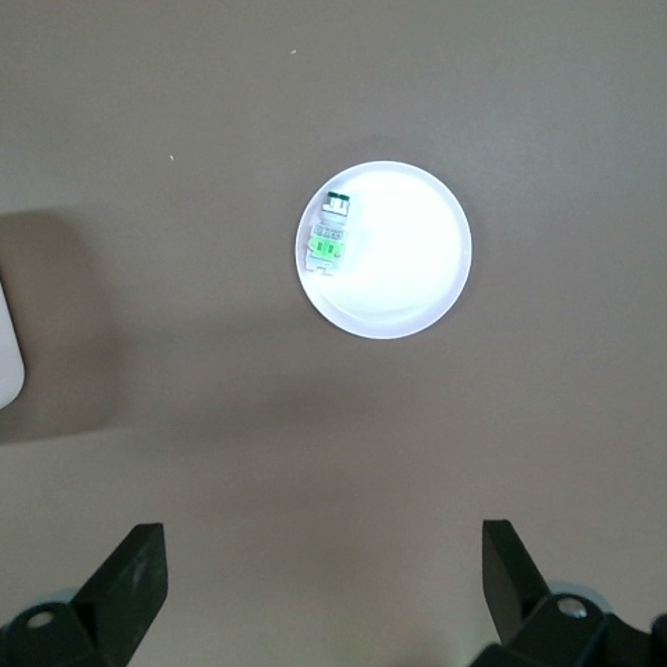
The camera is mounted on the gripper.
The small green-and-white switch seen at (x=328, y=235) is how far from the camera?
About 21.6 inches from the camera.
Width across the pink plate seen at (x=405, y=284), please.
Maybe 7.3 inches.
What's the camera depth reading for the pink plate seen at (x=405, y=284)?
Depth: 22.9 inches.
